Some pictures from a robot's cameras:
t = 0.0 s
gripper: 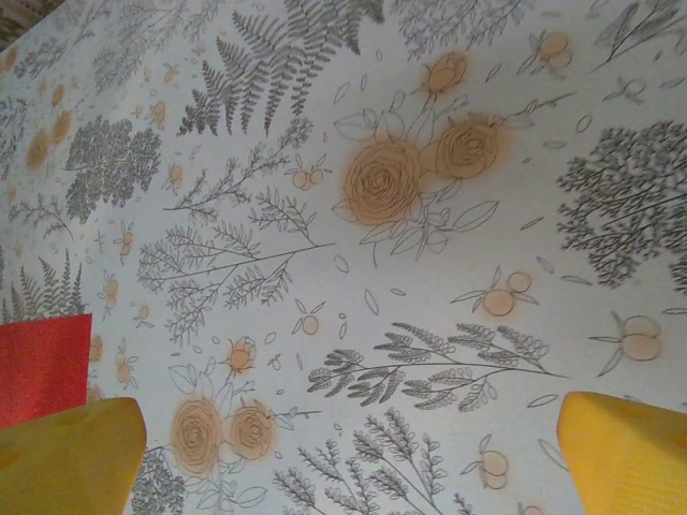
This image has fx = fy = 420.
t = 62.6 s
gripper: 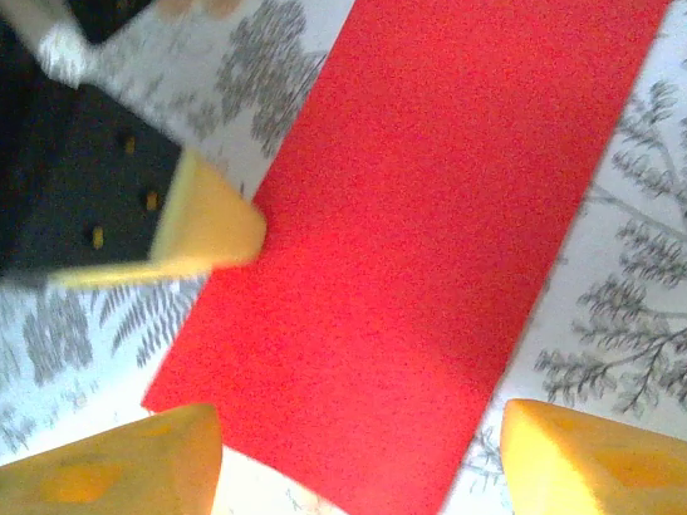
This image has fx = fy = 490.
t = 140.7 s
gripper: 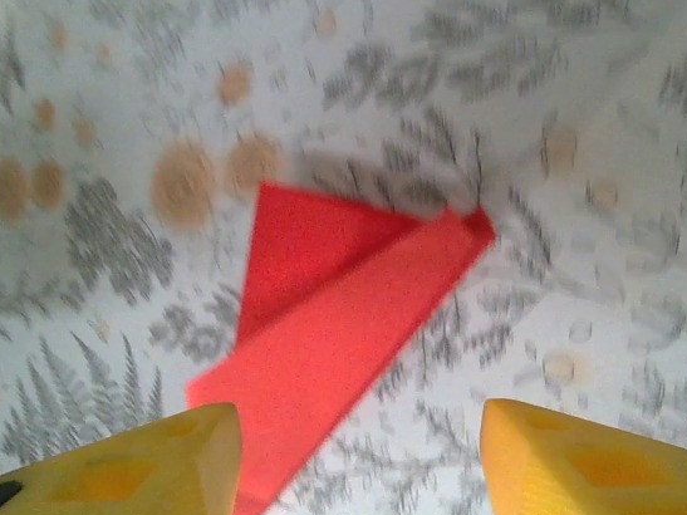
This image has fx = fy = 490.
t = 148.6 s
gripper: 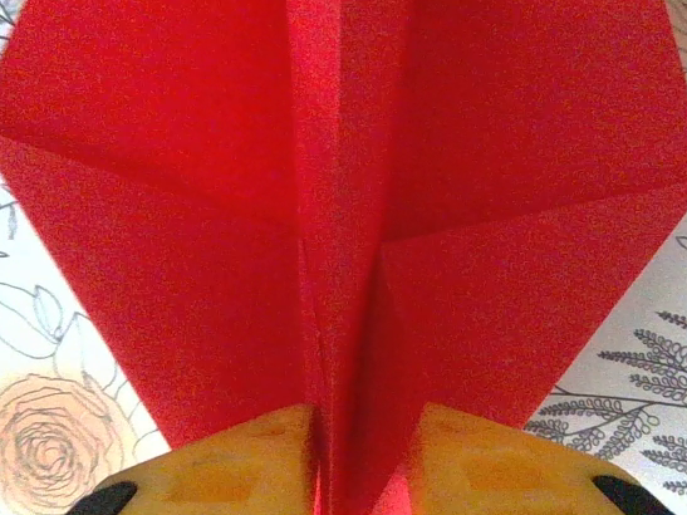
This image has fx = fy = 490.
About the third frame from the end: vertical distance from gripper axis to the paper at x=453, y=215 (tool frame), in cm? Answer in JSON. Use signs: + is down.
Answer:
{"down_cm": -1.3}
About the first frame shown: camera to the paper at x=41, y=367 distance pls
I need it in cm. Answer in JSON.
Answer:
{"answer_cm": 32.6}
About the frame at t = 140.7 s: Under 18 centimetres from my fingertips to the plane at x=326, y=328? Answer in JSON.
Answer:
{"answer": true}
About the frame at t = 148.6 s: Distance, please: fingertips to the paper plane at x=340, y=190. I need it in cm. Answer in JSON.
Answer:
{"answer_cm": 4.5}
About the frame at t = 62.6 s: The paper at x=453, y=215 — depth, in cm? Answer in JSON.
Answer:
{"answer_cm": 15.6}
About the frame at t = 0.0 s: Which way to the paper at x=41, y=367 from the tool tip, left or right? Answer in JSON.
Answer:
{"answer": "left"}
